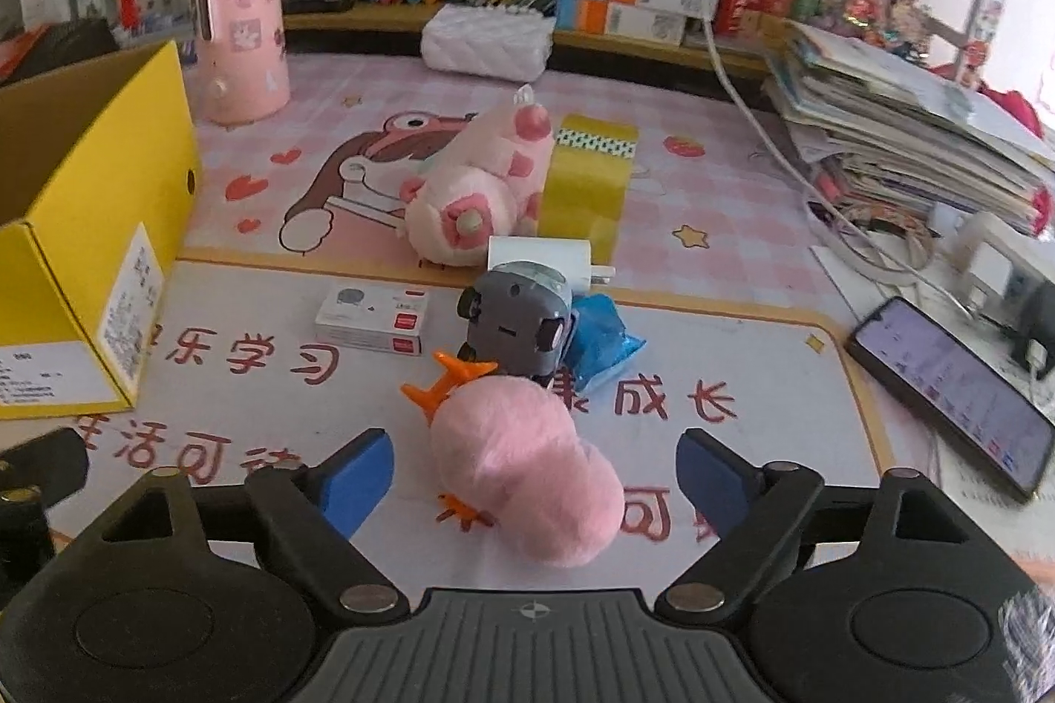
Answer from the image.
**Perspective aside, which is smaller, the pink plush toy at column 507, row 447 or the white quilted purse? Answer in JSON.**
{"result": "pink plush toy"}

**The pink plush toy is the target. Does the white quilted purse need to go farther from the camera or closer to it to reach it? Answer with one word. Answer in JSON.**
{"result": "closer"}

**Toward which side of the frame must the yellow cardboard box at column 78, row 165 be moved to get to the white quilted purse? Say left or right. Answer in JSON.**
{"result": "right"}

